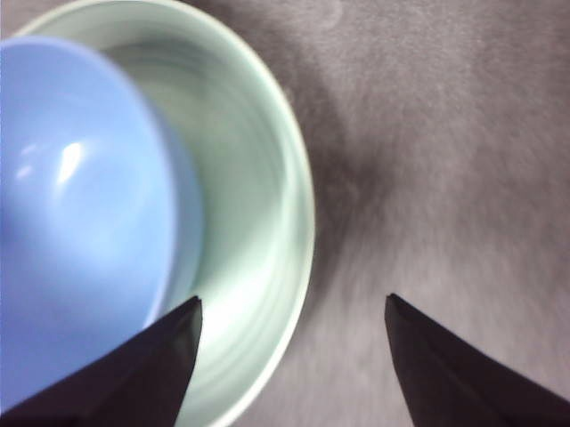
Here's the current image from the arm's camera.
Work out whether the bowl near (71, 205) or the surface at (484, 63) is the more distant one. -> the bowl near (71, 205)
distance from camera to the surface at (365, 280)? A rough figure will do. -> 17 centimetres
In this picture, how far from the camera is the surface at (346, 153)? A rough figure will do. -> 17 centimetres
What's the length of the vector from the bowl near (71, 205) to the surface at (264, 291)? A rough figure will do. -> 11 centimetres
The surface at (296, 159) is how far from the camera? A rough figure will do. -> 16 centimetres
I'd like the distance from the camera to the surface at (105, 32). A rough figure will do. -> 21 centimetres
